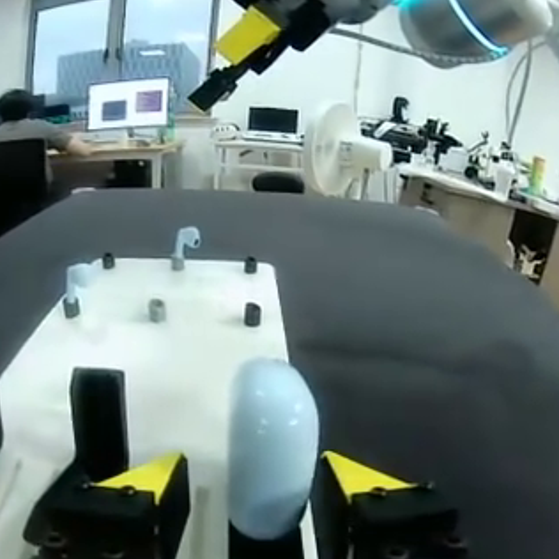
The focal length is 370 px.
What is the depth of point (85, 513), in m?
0.071
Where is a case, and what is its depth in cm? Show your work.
Pixel: (271, 413)
Edges: (227, 449), (317, 449)
Size in pixels = 317 - 227 = 90 px
Actual size: about 2.2 cm
Distance from the camera = focal length * actual size / size in pixels = 370 * 2.2 / 90 = 9.0 cm
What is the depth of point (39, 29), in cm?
206.9
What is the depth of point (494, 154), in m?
1.839
